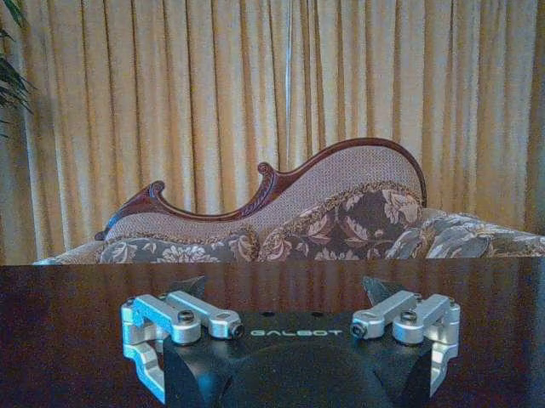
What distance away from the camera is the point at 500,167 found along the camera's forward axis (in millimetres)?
2205

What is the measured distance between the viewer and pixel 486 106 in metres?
2.158

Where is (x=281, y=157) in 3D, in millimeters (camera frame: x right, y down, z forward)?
(84, -322, 2191)

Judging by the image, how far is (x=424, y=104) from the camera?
2.166m

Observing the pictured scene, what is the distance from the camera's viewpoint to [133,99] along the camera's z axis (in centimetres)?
219.0

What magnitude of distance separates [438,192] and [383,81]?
0.831m

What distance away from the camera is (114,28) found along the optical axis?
2142mm

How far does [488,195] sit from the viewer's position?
7.255 ft

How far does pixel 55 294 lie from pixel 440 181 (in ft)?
7.625

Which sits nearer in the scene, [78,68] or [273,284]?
[273,284]

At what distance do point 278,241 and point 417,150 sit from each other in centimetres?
131.0

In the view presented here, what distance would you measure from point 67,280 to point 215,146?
178.7cm

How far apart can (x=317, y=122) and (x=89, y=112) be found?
1.515 m

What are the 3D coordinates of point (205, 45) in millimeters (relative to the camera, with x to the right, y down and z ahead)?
(-405, -1037, 2128)

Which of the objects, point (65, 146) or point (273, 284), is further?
point (65, 146)

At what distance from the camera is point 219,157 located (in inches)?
87.36

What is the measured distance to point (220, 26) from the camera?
2.120 meters

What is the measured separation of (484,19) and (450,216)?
5.078 feet

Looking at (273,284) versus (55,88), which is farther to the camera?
(55,88)

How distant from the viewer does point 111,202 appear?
2.305 meters

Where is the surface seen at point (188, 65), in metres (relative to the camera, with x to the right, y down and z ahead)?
(-0.518, -0.919, 2.148)
